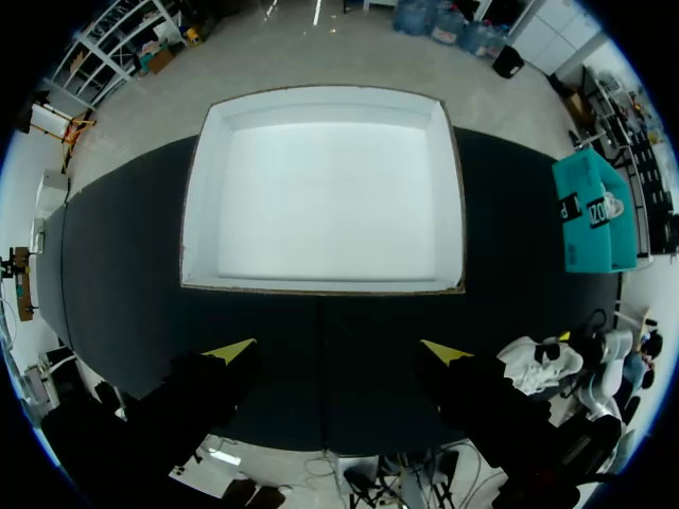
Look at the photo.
depth of the spot at pixel column 263, row 325: 351 mm
the spot at pixel column 232, row 134 camera distance: 350 mm
closest between the spot at pixel column 289, row 277 and the spot at pixel column 452, row 209: The spot at pixel column 452, row 209
depth reading for the spot at pixel column 161, row 271: 355 mm
measured depth of the spot at pixel column 501, row 146: 350 mm
distance the spot at pixel column 289, row 277 to the spot at pixel column 506, row 232: 415 mm
Distance (the spot at pixel column 501, row 146, the spot at pixel column 161, row 271): 772 mm
lens-to-spot at pixel column 506, row 232 distance: 349 mm
